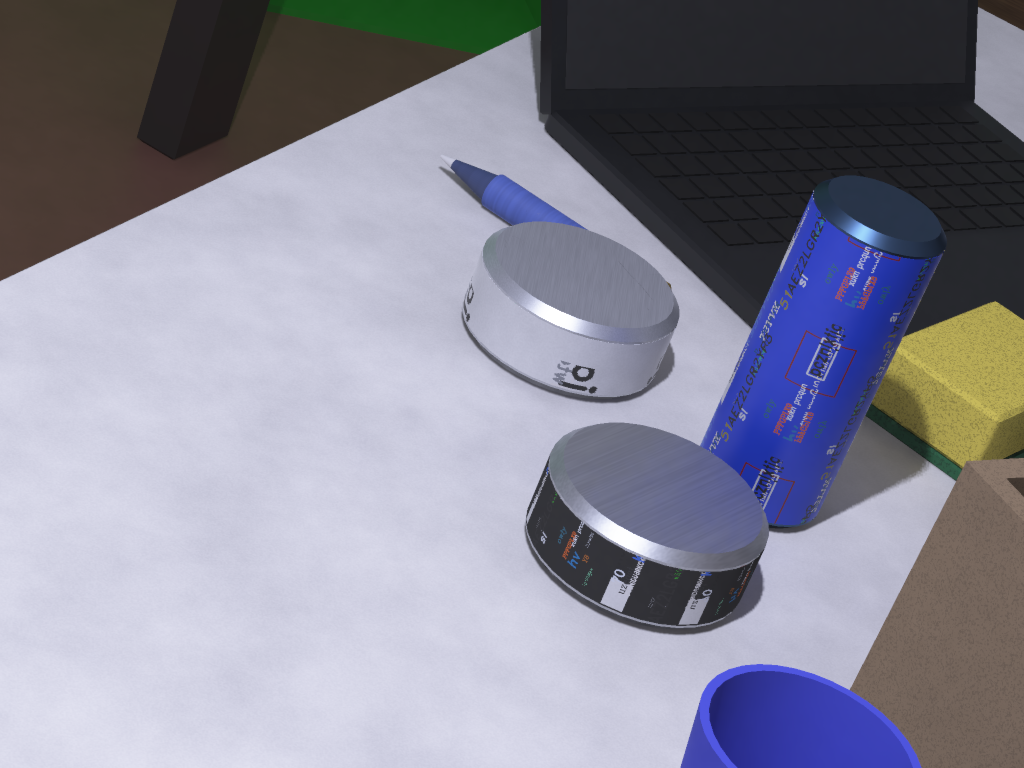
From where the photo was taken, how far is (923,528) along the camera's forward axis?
1.075 meters

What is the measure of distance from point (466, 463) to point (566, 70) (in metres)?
0.317

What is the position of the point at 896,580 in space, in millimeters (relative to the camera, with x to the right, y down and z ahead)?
(149, 76, 1036)

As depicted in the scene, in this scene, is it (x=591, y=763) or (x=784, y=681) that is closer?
(x=784, y=681)

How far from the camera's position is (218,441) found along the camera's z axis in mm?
962

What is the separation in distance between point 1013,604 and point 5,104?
1.771 meters

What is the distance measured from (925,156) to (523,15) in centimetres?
171.0

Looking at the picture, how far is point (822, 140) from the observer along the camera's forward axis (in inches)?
52.54

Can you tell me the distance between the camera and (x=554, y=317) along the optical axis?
3.447ft

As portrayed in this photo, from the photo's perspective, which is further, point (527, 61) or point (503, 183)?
point (527, 61)

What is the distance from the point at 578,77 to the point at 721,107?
0.312 feet

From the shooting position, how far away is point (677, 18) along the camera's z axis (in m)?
1.304

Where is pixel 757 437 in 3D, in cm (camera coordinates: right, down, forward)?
(9.3, 2.0, 101.5)

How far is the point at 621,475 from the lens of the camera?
96.5 cm

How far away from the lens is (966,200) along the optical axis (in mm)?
1330

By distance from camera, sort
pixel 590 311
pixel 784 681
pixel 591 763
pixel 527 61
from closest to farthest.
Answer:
pixel 784 681 < pixel 591 763 < pixel 590 311 < pixel 527 61

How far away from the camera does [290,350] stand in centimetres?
102.9
